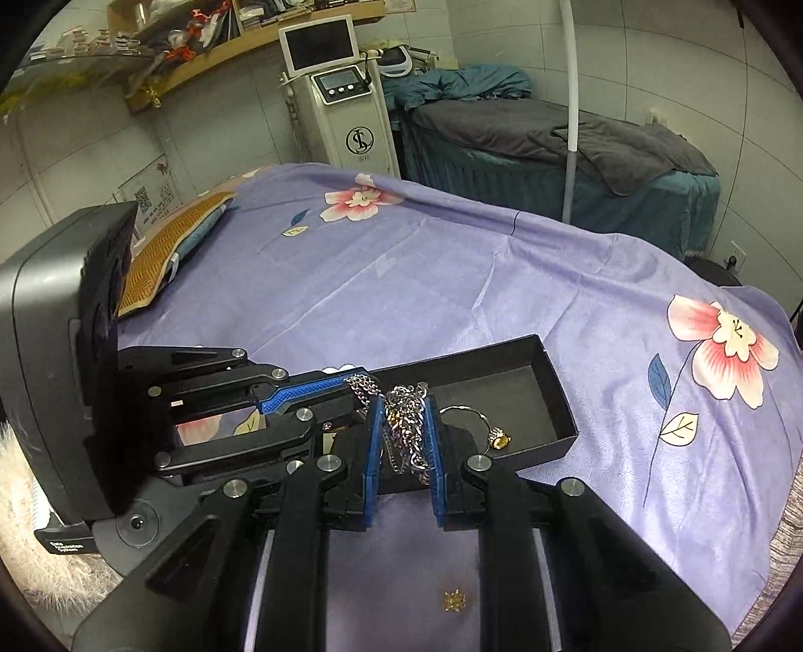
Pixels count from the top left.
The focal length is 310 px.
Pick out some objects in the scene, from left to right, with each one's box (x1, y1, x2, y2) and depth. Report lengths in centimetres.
1. black open box: [373, 335, 578, 493]; 25.5 cm
2. dark gray blanket: [411, 99, 717, 196]; 49.3 cm
3. silver bracelet: [439, 405, 511, 454]; 22.0 cm
4. small gold charm: [488, 428, 511, 450]; 22.0 cm

